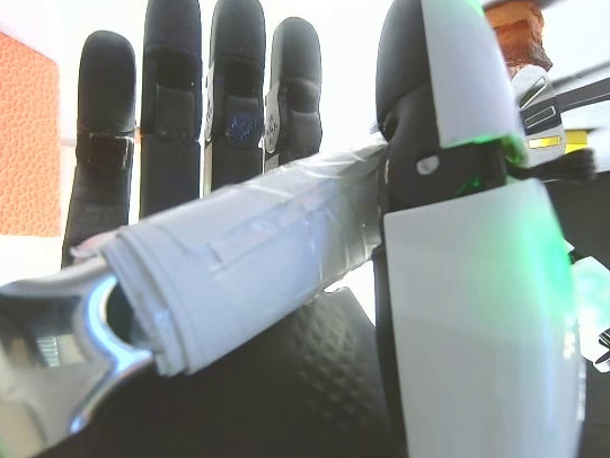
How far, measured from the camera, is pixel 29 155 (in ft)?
0.570

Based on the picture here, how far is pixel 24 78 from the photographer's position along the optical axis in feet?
0.564

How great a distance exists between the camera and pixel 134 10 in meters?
0.163

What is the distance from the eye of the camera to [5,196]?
6.34 inches

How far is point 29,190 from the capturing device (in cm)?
17.3
